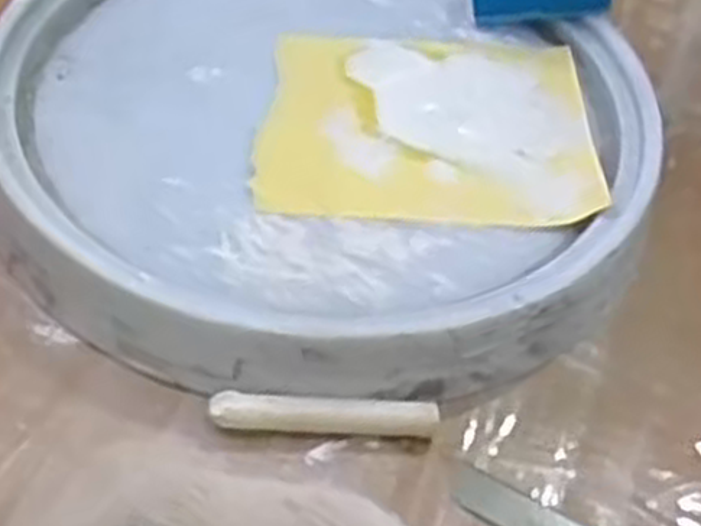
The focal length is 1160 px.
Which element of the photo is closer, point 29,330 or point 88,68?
point 29,330

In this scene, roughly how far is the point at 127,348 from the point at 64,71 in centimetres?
15.8

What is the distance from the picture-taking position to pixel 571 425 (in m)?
0.437

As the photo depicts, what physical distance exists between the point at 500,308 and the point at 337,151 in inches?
4.56

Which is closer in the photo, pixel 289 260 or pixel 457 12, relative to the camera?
pixel 289 260

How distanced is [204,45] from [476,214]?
159 millimetres

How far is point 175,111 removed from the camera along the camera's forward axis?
0.511 meters

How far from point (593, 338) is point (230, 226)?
15.2 centimetres

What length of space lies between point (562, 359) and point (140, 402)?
0.165 metres

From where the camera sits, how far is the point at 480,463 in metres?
0.419

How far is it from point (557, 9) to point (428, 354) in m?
0.223

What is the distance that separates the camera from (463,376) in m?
0.435

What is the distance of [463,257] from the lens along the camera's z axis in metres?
0.465

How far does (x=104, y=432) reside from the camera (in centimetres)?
41.5

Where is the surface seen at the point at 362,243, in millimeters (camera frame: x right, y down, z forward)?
(5, -8, 465)

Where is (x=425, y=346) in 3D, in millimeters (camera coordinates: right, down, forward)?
(27, 30, 418)

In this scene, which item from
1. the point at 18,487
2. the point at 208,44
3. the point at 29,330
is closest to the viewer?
the point at 18,487

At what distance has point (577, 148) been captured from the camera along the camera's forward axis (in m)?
0.514

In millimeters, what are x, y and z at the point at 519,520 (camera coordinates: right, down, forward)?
(59, 90, 407)

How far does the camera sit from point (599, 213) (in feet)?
1.574

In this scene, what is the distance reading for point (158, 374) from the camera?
0.434 metres

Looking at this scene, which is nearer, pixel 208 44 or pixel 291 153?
pixel 291 153

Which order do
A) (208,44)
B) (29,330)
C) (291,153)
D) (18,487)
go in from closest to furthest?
1. (18,487)
2. (29,330)
3. (291,153)
4. (208,44)
